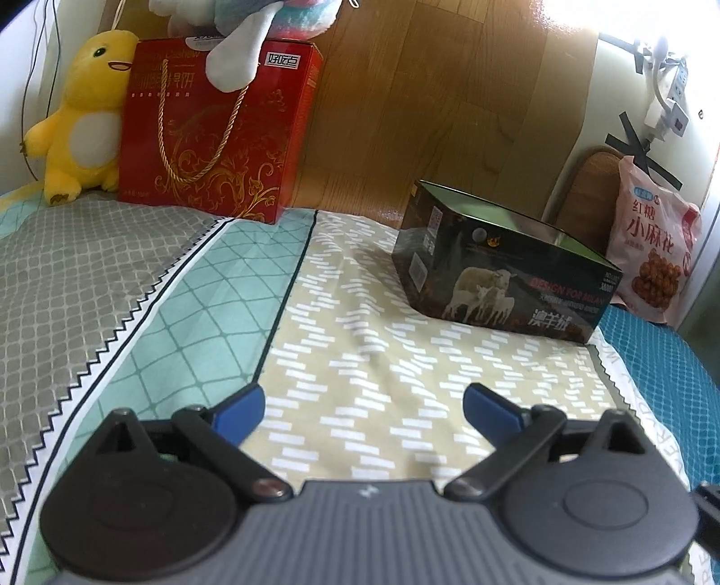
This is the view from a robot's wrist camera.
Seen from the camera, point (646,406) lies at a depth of 21.3 centimeters.
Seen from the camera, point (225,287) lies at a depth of 19.9 centimeters.
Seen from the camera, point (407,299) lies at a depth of 26.1 centimeters.
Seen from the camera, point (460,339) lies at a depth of 22.5 centimeters.
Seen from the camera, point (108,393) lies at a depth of 11.8 centimeters.
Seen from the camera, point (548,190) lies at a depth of 40.9 centimeters.
